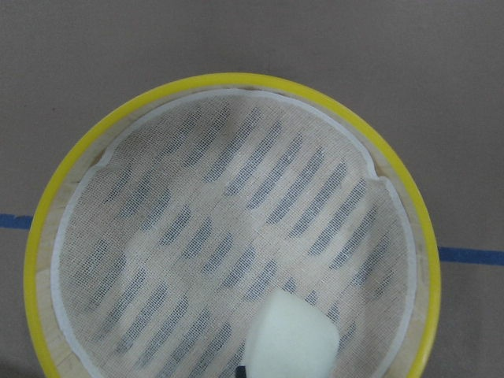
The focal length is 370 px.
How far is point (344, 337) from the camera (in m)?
0.229
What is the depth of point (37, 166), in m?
0.259
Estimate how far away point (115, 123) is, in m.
0.193
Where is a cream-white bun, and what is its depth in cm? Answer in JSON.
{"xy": [291, 339], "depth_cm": 16.3}
